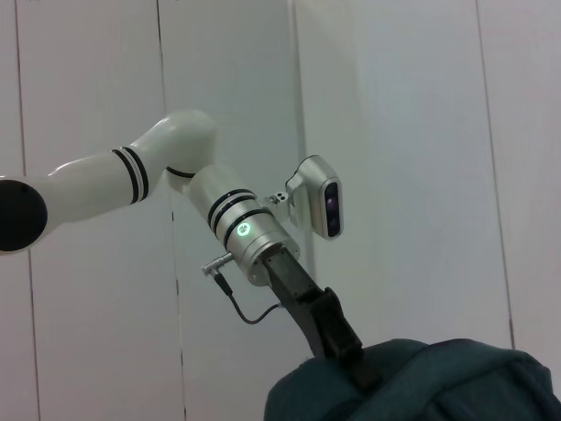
Q: 0.72 meters — is point (49, 87) closer than that to the camera?
A: no
Q: Checking: how far is point (227, 319) from point (49, 87)? Roughly is fine.
A: 0.8 meters
Q: how much deeper in the frame is point (184, 379) than point (375, 326)
Roughly is fine.
A: 0.4 meters
Q: What's the length of the vector from point (265, 398) to point (375, 326)? Roughly is fine.
A: 0.5 meters
Q: Distance from camera to point (265, 398): does it exceed 3 meters?
A: no
Q: How long would a straight line from point (184, 379) to point (79, 336) be? Roughly is fine.
A: 0.3 meters
